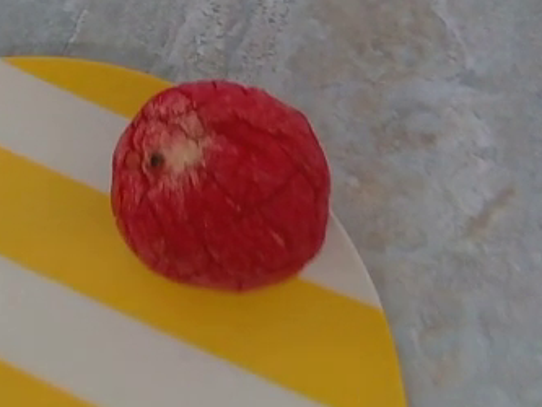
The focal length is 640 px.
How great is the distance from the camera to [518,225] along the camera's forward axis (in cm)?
24.0

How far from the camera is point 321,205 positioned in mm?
183

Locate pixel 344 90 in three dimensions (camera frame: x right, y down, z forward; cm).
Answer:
(2.9, -4.5, 25.2)

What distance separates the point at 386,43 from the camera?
0.261 meters

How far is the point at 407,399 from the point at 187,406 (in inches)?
2.84

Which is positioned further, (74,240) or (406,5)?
(406,5)

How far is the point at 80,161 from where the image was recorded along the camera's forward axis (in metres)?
0.226

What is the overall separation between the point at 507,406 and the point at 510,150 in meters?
0.093

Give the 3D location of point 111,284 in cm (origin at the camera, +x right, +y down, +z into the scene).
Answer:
(-5.4, 2.7, 21.4)

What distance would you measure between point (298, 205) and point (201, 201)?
27mm

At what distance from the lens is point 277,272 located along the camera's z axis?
179 mm

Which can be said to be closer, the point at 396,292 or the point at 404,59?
the point at 396,292

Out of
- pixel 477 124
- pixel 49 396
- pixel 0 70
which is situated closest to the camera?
pixel 49 396

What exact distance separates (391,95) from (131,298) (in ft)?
0.416

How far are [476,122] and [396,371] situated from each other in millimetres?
104

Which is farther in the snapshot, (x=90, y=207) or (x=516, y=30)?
(x=516, y=30)

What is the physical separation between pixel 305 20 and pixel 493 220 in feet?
0.356

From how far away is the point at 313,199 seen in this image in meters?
0.177

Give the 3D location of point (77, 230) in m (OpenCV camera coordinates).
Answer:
(-0.067, 0.009, 0.218)

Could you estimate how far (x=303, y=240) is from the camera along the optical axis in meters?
0.178

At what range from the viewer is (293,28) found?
0.850 feet

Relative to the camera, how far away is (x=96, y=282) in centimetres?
21.4

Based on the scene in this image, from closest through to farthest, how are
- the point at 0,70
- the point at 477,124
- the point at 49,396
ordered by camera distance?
the point at 49,396 → the point at 0,70 → the point at 477,124
